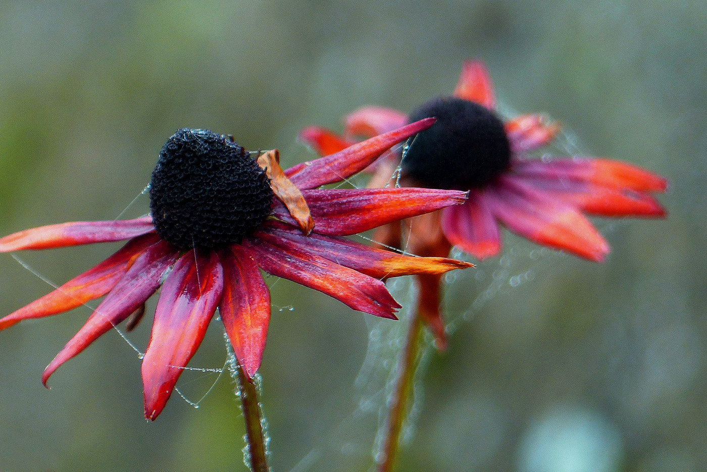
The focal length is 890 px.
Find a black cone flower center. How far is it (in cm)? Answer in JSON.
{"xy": [206, 191], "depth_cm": 13.5}
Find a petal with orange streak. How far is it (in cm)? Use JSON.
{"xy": [359, 254], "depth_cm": 12.5}
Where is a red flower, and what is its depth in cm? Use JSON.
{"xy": [233, 250], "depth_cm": 13.4}
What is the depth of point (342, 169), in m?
0.135
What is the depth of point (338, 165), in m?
0.135
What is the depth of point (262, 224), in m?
0.139
